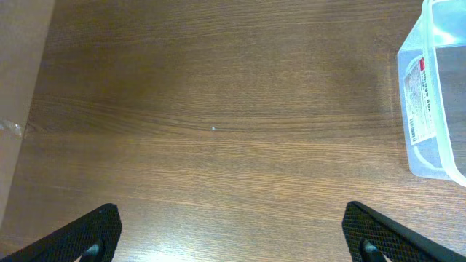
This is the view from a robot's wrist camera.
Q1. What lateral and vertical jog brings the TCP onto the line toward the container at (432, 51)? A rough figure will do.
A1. 15 cm to the right and 5 cm up.

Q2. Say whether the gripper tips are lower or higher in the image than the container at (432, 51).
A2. Lower.

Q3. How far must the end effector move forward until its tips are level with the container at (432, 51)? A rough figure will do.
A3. 12 cm.

